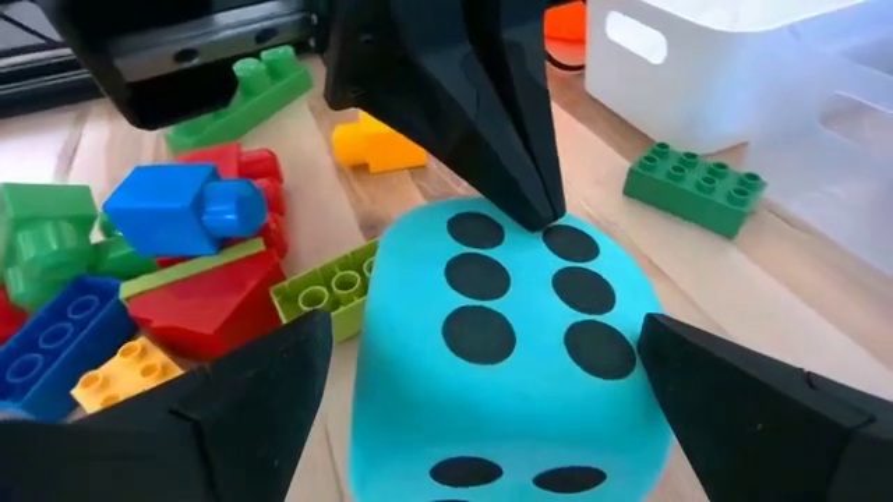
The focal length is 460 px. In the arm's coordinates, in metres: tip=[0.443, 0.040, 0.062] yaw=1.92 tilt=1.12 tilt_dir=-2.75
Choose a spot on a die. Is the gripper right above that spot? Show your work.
Die: pixel (507, 410)
Spot straight below the gripper: (491, 329)
Offset right in the picture ~ 0.002 m
Offset up in the picture ~ -0.021 m
Picture right, in the arm's axes = (cos(yaw), sin(yaw)) = (cos(1.92), sin(1.92)) = (-0.342, 0.940)
Picture up, in the arm's axes = (-sin(yaw), cos(yaw)) = (-0.940, -0.342)
Move = offset right * picture right + offset up * picture up = 0.002 * (-0.342, 0.940) + (-0.021) * (-0.940, -0.342) = (0.019, 0.009) m
New position = tip + move = (0.443, 0.040) + (0.019, 0.009) = (0.462, 0.049) m
Length of the move = sqrt(0.019**2 + 0.009**2) = 0.021 m
Lined up (within 0.02 m)? 0.021 >= 0.02, so no
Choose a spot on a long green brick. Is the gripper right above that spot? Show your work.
Long green brick: pixel (329, 287)
Spot straight below the gripper: (491, 329)
Offset right in the picture ~ -0.074 m
Offset up in the picture ~ 0.075 m
Picture right, in the arm's axes = (cos(yaw), sin(yaw)) = (cos(1.92), sin(1.92)) = (-0.342, 0.940)
Picture up, in the arm's axes = (-sin(yaw), cos(yaw)) = (-0.940, -0.342)
Move = offset right * picture right + offset up * picture up = -0.074 * (-0.342, 0.940) + 0.075 * (-0.940, -0.342) = (-0.045, -0.095) m
New position = tip + move = (0.443, 0.040) + (-0.045, -0.095) = (0.398, -0.055) m
Length of the move = sqrt((-0.045)**2 + (-0.095)**2) = 0.105 m
Lined up (within 0.02 m)? 0.105 >= 0.02, so no
